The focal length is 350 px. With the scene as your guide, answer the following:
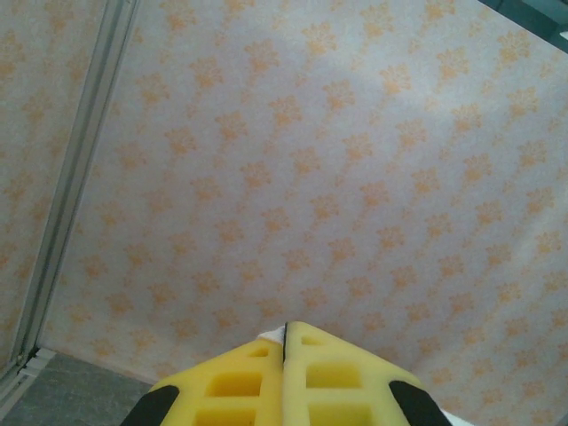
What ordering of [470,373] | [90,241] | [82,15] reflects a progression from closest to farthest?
[82,15] < [90,241] < [470,373]

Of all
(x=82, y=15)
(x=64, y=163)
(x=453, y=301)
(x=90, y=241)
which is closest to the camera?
(x=82, y=15)

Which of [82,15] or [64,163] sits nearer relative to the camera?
[82,15]

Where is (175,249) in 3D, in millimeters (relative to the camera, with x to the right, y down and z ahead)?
(-203, 70, 677)

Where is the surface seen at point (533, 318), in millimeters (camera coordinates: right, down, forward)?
(540, 221, 734)

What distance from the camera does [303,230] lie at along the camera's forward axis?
66.5 centimetres

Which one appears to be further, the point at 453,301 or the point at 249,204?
the point at 453,301

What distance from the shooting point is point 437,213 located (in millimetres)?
655

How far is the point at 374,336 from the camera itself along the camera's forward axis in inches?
29.46

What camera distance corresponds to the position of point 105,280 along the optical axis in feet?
2.295

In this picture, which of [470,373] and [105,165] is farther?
[470,373]

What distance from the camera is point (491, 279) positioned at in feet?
2.305

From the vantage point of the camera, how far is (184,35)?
0.552 meters

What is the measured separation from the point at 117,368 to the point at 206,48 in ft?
2.242

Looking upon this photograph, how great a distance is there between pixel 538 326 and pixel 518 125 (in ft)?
1.447

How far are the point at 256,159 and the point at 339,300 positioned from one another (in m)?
0.334

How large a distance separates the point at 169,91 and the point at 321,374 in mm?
593

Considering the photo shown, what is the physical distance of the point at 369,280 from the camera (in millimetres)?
703

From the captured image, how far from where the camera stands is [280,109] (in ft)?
1.940

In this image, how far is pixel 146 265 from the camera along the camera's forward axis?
68.9 cm

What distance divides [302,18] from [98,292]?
0.641 meters

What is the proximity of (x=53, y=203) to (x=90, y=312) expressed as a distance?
25.7 centimetres

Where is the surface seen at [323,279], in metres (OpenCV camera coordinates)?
(0.088, 0.131, 0.701)
